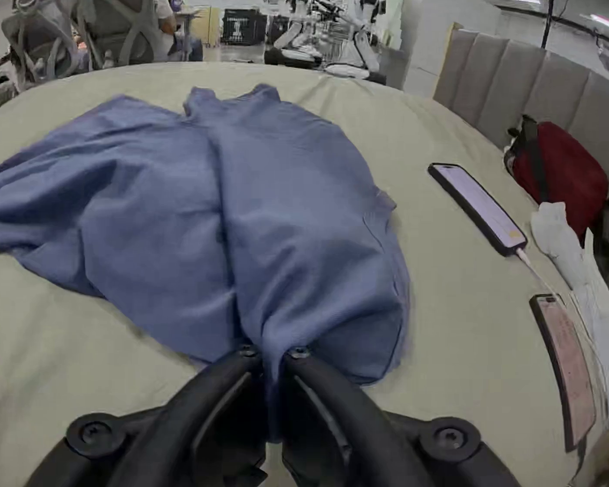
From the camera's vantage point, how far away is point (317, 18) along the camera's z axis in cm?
228.3

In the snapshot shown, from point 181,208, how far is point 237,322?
7.2 centimetres

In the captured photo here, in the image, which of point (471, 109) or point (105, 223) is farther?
point (471, 109)

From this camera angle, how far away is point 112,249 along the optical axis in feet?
0.35

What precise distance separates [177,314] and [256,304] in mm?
39

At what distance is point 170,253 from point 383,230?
0.428 ft

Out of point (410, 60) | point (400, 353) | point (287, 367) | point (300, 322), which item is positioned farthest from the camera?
point (410, 60)

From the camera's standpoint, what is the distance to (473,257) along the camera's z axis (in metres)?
0.20

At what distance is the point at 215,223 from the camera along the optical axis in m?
0.13

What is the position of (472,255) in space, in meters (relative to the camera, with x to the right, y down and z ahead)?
(0.161, 0.013, 0.204)

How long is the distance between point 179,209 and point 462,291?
210mm

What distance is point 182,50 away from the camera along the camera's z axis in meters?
0.95

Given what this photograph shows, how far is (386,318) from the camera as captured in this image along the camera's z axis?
0.12 m

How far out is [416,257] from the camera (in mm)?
185

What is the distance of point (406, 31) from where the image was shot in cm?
207.3

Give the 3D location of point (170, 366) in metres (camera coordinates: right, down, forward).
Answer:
(-0.063, 0.061, 0.099)

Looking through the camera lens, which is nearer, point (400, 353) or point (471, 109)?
point (400, 353)

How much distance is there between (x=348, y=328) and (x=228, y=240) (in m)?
0.07

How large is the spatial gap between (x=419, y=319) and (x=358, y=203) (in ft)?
0.29

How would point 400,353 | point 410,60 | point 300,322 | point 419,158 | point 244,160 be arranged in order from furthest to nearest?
point 410,60 > point 419,158 > point 244,160 > point 400,353 > point 300,322

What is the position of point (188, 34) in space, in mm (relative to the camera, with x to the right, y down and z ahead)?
(-593, -1108, 891)

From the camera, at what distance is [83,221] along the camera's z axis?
0.10m

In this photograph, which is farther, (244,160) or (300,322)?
(244,160)
